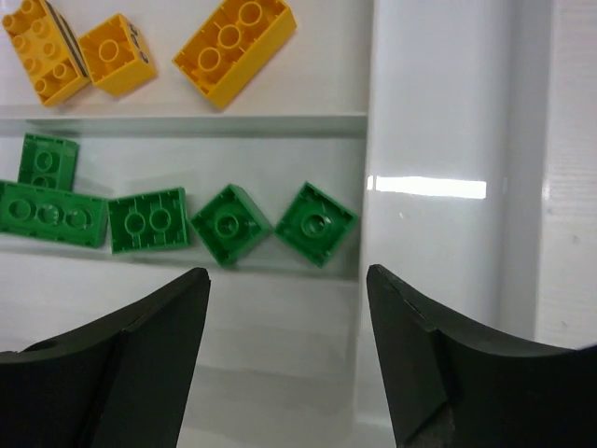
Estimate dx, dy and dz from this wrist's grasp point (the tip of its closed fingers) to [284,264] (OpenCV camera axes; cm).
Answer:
(-0.3, 0.2, 6.1)

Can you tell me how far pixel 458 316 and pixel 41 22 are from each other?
274 millimetres

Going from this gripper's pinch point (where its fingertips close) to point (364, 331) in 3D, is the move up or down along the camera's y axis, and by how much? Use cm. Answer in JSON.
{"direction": "down", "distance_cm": 3.8}

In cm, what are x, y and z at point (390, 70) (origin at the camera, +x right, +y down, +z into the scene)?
(4.9, -8.5, 20.0)

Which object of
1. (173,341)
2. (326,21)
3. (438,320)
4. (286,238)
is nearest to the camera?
(438,320)

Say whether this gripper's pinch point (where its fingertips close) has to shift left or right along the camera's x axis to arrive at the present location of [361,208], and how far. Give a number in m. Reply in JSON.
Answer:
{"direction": "right", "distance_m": 0.038}

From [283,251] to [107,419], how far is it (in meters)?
0.143

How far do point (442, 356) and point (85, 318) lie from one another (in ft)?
0.778

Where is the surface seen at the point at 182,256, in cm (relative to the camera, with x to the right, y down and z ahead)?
(-7.1, 1.8, 22.2)

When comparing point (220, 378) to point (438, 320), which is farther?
point (220, 378)

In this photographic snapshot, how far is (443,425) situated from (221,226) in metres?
0.148

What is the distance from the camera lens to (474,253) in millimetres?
192

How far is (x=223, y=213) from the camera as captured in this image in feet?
0.645

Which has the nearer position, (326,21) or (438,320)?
(438,320)

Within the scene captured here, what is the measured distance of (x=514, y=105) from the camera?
7.38 inches

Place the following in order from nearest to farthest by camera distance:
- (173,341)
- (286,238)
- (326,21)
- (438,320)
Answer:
(438,320)
(173,341)
(286,238)
(326,21)

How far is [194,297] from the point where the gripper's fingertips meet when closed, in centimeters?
3.8

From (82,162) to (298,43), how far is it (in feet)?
0.511

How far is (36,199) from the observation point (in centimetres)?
22.1

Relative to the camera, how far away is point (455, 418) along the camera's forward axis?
2.60 inches

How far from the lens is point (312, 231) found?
186 mm

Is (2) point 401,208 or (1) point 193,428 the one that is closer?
(2) point 401,208

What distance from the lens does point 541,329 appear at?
0.188 meters

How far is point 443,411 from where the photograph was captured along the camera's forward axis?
7.1 centimetres

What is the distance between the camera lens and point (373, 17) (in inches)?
7.70

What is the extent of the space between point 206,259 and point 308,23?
0.485 feet

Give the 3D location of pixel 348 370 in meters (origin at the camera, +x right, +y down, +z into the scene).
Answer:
(0.026, 0.079, 0.202)
